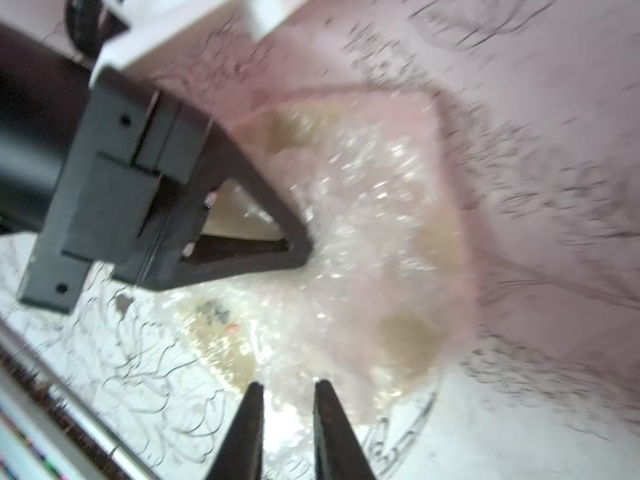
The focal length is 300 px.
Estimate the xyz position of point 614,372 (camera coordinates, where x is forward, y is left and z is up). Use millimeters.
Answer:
(156, -132, -55)

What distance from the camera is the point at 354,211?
6.11 inches

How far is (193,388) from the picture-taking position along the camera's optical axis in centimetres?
18.7

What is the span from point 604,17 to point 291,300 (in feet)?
0.63

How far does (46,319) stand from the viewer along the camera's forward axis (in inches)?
8.01

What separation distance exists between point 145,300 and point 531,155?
23.1 cm

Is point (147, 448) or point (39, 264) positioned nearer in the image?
point (39, 264)

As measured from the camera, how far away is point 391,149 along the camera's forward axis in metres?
0.17

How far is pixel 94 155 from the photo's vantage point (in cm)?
7.4

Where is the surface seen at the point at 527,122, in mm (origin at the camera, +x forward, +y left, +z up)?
(158, -100, 53)

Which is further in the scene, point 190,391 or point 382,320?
point 190,391

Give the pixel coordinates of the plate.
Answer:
(218, 331)

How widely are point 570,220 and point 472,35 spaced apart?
9.7cm

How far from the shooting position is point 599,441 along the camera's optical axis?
15.8 centimetres

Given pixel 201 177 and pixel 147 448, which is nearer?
pixel 201 177

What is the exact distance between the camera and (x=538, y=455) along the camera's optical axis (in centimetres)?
16.1

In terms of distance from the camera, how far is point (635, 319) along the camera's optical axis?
0.15m

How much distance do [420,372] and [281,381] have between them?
0.07 m
